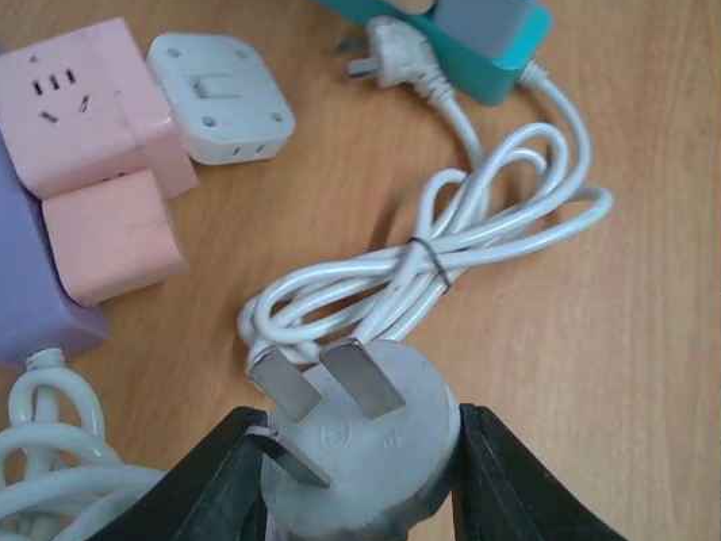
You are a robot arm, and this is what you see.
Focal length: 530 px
Operator: Quick one: depth of the spot at (384, 395)?
A) 8.5 centimeters B) 4.7 centimeters C) 2.6 centimeters
Robot: A
Operator: Quick one: depth of the spot at (154, 268)?
A) 19.9 centimeters B) 29.8 centimeters
Robot: A
Operator: Quick one: depth of the spot at (390, 206)?
A) 26.3 centimeters B) 12.2 centimeters C) 56.7 centimeters
Robot: A
